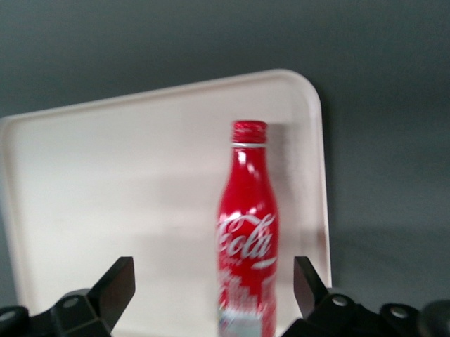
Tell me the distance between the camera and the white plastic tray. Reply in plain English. Approximately 296 millimeters.
